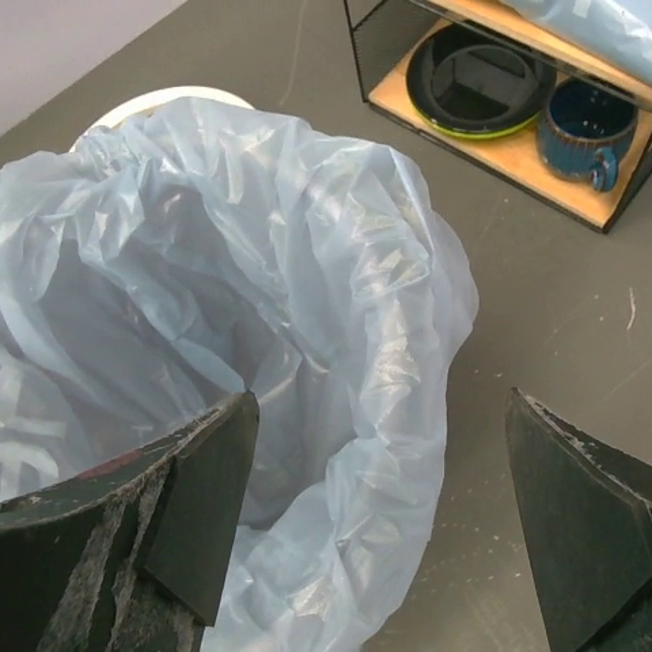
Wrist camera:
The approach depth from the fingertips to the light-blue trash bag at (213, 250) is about 0.127 meters.
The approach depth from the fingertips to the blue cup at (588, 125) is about 0.360 meters.
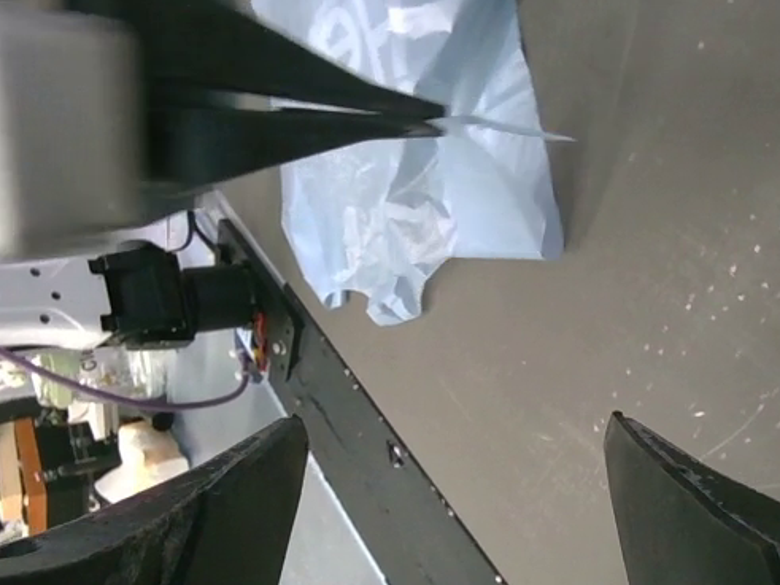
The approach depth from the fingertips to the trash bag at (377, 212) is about 0.233 meters.
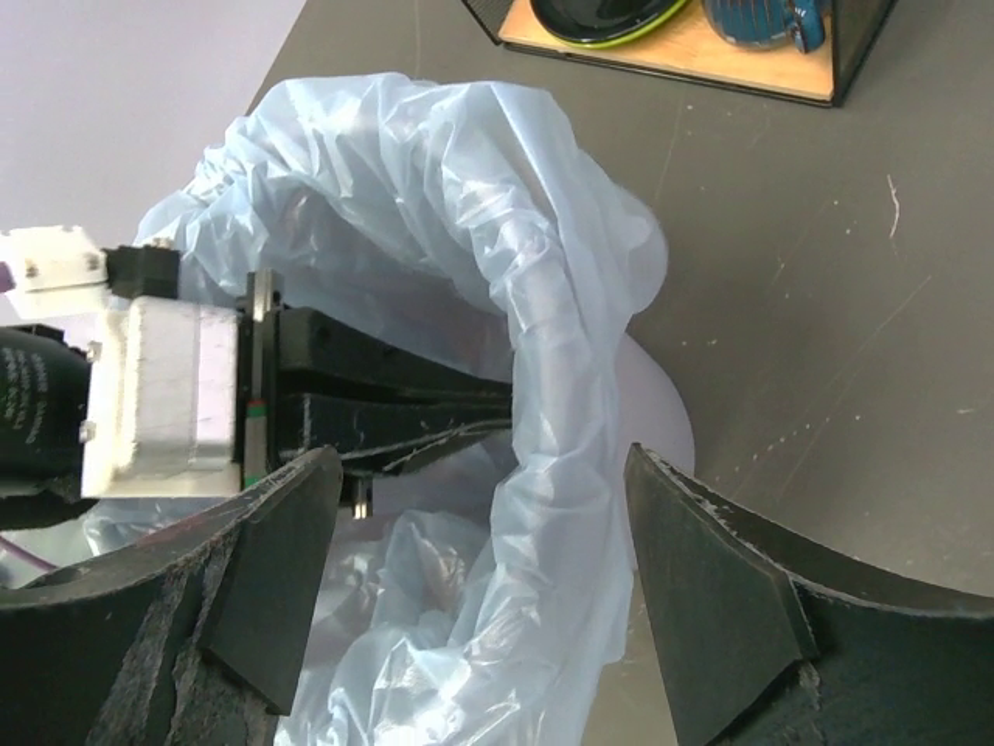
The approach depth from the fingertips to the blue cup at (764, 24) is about 0.330 meters.
